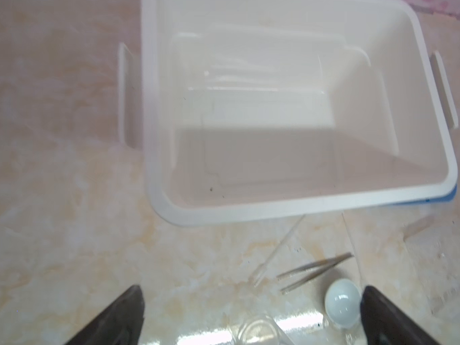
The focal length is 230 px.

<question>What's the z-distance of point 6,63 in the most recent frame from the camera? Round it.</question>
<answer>roughly 0.35 meters</answer>
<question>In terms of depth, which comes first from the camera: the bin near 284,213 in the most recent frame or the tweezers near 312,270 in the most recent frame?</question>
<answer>the bin</answer>
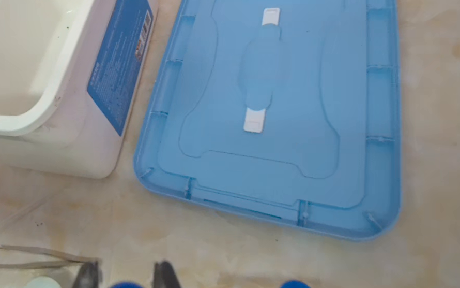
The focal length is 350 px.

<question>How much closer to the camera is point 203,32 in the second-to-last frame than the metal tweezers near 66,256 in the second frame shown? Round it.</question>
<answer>0.09 meters</answer>
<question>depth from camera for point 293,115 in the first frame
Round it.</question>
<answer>roughly 0.40 meters</answer>
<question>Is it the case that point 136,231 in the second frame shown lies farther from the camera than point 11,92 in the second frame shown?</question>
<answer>no</answer>
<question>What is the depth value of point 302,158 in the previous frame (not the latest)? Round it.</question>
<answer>roughly 0.39 meters</answer>
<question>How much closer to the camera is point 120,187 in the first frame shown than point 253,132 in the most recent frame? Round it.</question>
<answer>0.05 meters</answer>
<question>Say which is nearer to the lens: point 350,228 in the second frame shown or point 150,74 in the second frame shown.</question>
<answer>point 350,228 in the second frame shown</answer>
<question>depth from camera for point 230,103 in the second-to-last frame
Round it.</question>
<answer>roughly 0.39 meters</answer>
